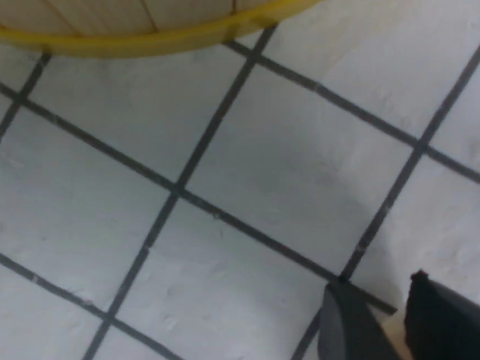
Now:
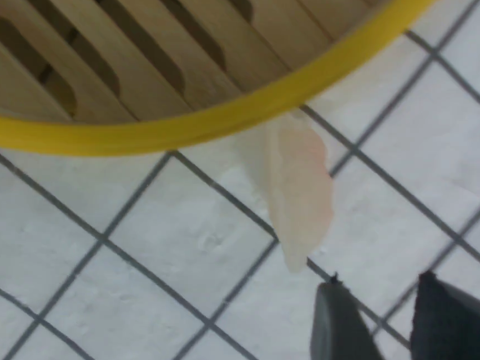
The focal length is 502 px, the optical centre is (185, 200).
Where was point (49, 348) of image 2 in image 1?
[127, 357]
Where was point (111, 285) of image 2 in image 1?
[199, 254]
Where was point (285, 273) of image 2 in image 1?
[445, 194]
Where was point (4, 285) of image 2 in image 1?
[57, 279]
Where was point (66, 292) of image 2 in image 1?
[140, 274]
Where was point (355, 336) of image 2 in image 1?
on the gripper
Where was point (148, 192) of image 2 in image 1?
[228, 117]
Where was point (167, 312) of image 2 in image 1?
[283, 280]
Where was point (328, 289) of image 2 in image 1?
on the gripper
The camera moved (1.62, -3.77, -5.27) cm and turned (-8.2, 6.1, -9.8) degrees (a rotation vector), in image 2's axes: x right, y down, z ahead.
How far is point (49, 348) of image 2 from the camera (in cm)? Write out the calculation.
In image 1: (127, 357)
Lens distortion: small
With the camera's turn undone = (127, 357) rotated by (8.2, -6.1, 9.8) degrees = (55, 267)
Shift in y = 267 − 348 = -81 px
Pixels from centre = 267 − 200 = 67 px
Depth = (focal length × move down − pixels from centre × move ahead) ÷ shift = (502 × (-3.77) − 67 × (-5.27)) ÷ (-81) = (-1892.54 − (-353.09)) ÷ (-81) = -1539.45 ÷ (-81) = 19.0 cm
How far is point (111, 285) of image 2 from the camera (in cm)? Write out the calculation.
In image 1: (199, 254)
Lens distortion: small
With the camera's turn undone = (199, 254) rotated by (8.2, -6.1, 9.8) degrees = (142, 179)
Shift in y = 179 − 285 = -106 px
Pixels from centre = 179 − 200 = -21 px
Depth = (focal length × move down − pixels from centre × move ahead) ÷ shift = (502 × (-3.77) − (-21) × (-5.27)) ÷ (-106) = (-1892.54 − 110.67) ÷ (-106) = -2003.21 ÷ (-106) = 18.9 cm
